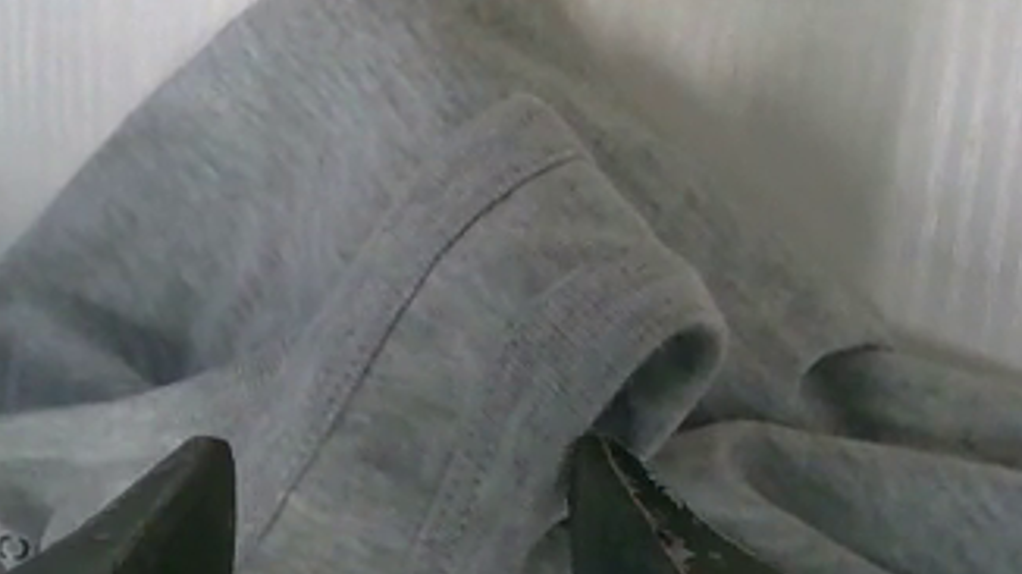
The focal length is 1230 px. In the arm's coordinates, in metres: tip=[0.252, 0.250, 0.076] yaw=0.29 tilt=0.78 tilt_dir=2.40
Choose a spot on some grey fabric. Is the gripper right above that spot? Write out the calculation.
Grey fabric: pixel (387, 252)
Going straight down, the gripper lands at: (449, 431)
Offset right in the image ≈ -0.013 m
Offset up in the image ≈ 0.022 m
Image right, in the arm's axes = (cos(yaw), sin(yaw)) = (cos(0.29), sin(0.29)) = (0.958, 0.286)
Image up, in the arm's axes = (-sin(yaw), cos(yaw)) = (-0.286, 0.958)
Move = offset right × image right + offset up × image up = -0.013 × (0.958, 0.286) + 0.022 × (-0.286, 0.958) = (-0.019, 0.017) m
Target = tip + move = (0.252, 0.250) + (-0.019, 0.017) = (0.233, 0.267) m
Length of the move = √((-0.019)² + 0.017²) = 0.025 m
Lined up (within 0.02 m)? 0.025 ≥ 0.02, so no
